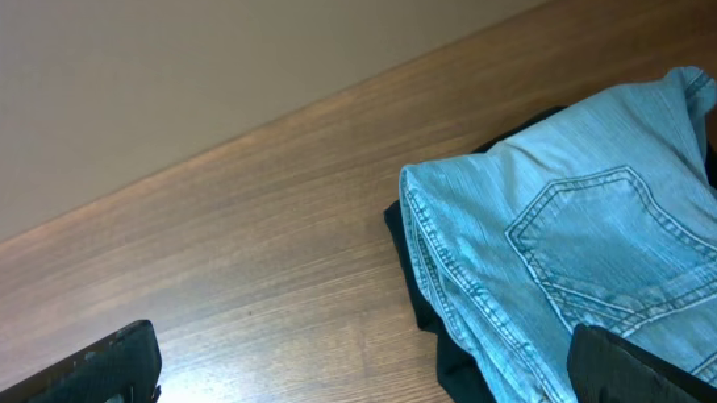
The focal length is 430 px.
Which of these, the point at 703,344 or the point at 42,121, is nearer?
the point at 703,344

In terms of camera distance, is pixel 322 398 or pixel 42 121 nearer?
pixel 322 398

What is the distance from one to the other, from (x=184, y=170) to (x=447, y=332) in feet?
1.387

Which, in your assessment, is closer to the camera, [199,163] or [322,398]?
[322,398]

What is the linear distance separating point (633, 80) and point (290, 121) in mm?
394

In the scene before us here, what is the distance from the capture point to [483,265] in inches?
11.97

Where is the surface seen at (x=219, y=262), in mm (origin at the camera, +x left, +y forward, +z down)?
(161, 503, 71)

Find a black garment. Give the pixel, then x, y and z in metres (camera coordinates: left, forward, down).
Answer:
(463, 360), at (-0.079, 0.320, 0.118)

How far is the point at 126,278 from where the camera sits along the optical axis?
544 mm

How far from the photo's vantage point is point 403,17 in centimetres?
47.1

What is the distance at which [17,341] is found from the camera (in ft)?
1.854

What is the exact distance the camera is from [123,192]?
616 mm

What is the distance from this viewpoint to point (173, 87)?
48.7 cm

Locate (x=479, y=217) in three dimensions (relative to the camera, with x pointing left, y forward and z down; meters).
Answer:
(-0.092, 0.322, 0.012)

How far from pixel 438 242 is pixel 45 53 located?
0.416 metres

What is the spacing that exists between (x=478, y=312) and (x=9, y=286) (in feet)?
2.160

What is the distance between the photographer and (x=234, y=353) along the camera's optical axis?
0.447 metres

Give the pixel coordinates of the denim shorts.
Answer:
(588, 254)

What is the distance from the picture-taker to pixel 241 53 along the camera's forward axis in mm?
468
